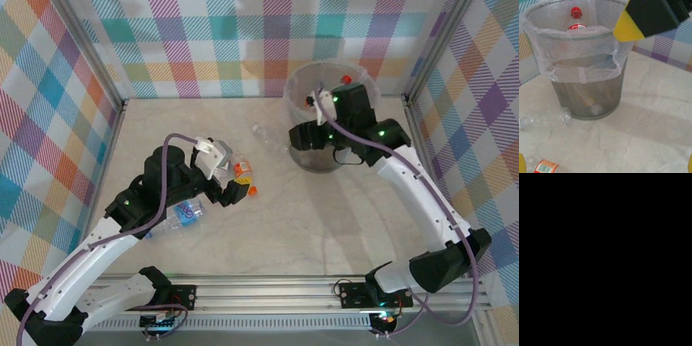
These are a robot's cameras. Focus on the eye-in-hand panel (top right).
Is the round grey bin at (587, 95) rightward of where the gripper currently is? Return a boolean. false
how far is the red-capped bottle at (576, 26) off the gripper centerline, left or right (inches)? left 2.9 inches
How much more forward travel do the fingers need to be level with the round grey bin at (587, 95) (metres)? 0.318 metres
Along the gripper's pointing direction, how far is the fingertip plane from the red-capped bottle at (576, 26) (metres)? 0.394 metres
